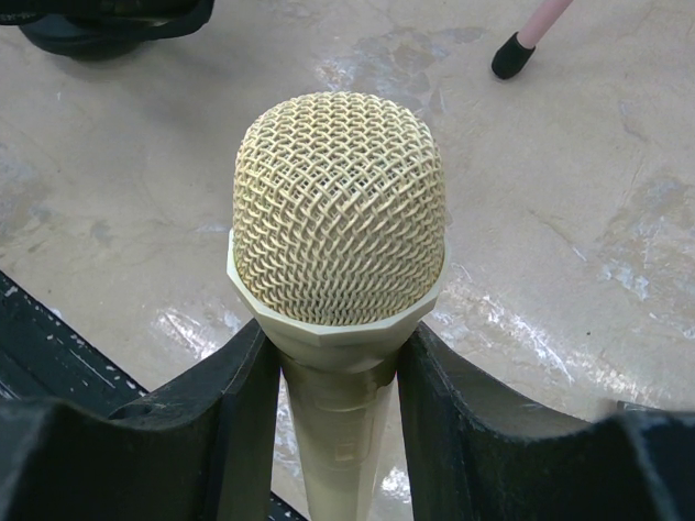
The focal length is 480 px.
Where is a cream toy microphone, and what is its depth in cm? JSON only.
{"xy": [337, 237], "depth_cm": 8.5}
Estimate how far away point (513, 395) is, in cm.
8.5
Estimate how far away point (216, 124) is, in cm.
36.2
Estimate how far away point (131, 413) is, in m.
0.07
